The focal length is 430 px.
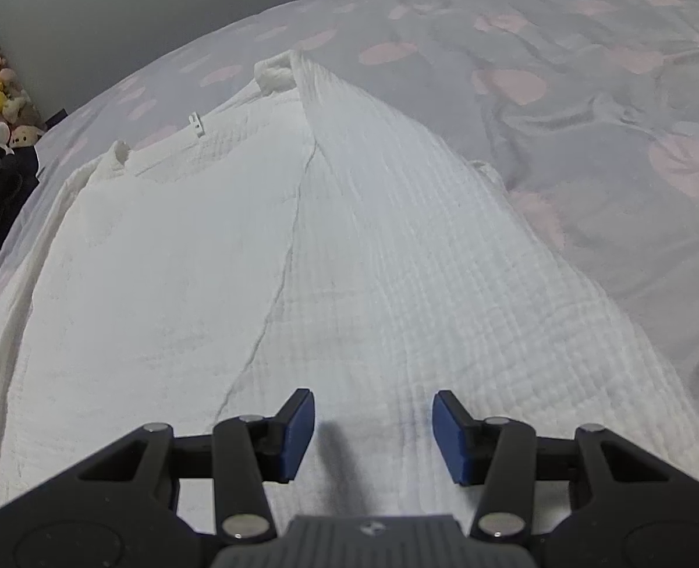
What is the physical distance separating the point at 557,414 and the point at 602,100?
0.930 feet

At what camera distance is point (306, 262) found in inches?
10.01

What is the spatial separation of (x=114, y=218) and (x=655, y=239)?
0.434m

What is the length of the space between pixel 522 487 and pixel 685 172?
0.258m

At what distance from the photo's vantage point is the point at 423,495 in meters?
0.148

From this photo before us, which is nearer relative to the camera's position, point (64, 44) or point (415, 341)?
point (415, 341)

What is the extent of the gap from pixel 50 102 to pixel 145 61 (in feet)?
1.735

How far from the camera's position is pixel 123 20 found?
1393mm

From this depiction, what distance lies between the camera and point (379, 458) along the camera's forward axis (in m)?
0.165

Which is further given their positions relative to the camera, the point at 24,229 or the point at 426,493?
the point at 24,229

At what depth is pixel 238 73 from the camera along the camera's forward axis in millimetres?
565

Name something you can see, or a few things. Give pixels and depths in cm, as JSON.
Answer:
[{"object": "bed", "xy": [645, 196], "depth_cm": 21.1}, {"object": "white garment", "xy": [266, 254], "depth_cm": 26.9}, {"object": "small white tag", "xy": [197, 124], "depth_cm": 46.0}]

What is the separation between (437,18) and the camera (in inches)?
19.56

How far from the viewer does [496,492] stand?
0.066 meters

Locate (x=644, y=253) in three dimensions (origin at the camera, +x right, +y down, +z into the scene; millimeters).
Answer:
(151, -17, 188)

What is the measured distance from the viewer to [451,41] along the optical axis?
1.409 ft

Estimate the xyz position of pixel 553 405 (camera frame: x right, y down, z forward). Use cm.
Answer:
(6.3, 3.8, 12.2)

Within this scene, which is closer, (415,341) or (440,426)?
(440,426)
